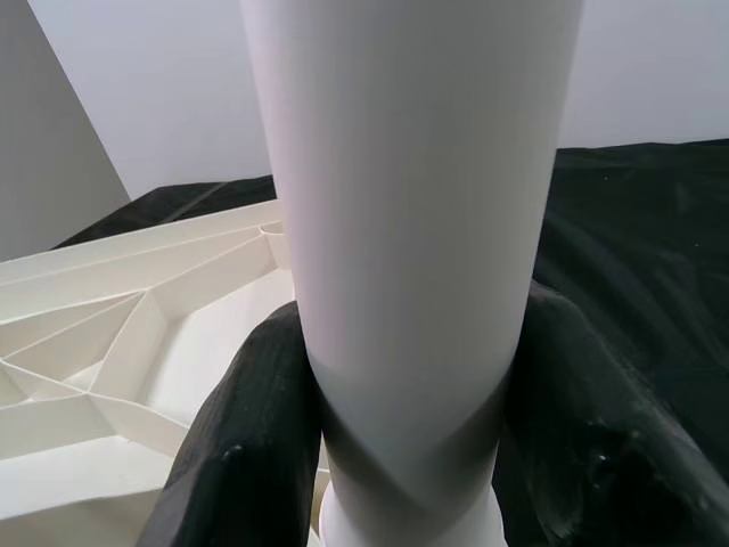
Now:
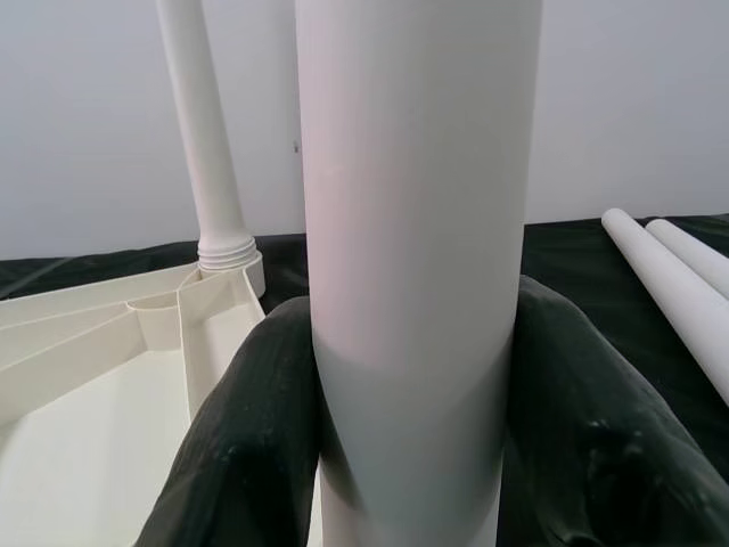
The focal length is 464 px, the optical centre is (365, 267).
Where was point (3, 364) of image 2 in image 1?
[173, 275]
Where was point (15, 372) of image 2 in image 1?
[180, 282]
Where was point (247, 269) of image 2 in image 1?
hidden
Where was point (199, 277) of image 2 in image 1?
hidden
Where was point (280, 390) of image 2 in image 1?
on the gripper
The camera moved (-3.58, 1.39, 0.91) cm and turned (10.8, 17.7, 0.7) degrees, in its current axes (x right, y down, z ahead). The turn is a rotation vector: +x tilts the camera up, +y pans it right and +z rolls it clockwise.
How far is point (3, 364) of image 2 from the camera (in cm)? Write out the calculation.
In image 1: (173, 275)
Lens distortion: small
Corrected for the turn = (173, 275) rotated by (-10.8, -17.7, -0.7) degrees = (-35, 380)
Parallax in x = -35 − 3 = -38 px
Pixels from centre = -35 − 365 = -400 px
Depth = (focal length × move right − pixels from centre × move ahead) / parallax = (464 × (-3.58) − (-400) × 0.91) / (-38) = (-1661.12 − (-364)) / (-38) = -1297.12 / (-38) = 34.1 cm
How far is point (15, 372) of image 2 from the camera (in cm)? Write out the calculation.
In image 1: (180, 282)
Lens distortion: small
Corrected for the turn = (180, 282) rotated by (-10.8, -17.7, -0.7) degrees = (-25, 388)
Parallax in x = -25 − 15 = -40 px
Pixels from centre = -25 − 365 = -390 px
Depth = (focal length × move right − pixels from centre × move ahead) / parallax = (464 × (-3.58) − (-390) × 0.91) / (-40) = (-1661.12 − (-354.9)) / (-40) = -1306.22 / (-40) = 32.7 cm
